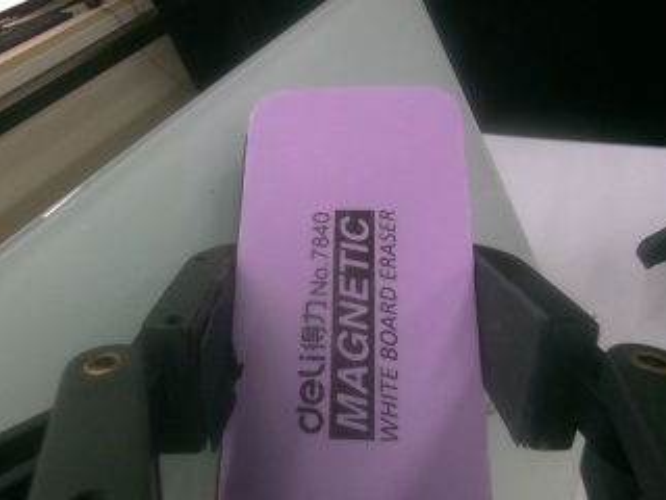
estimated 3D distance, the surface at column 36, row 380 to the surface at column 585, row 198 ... 47.6 centimetres
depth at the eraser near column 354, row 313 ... 8.1 centimetres
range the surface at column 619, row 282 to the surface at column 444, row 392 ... 36.4 centimetres
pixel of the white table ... column 594, row 196
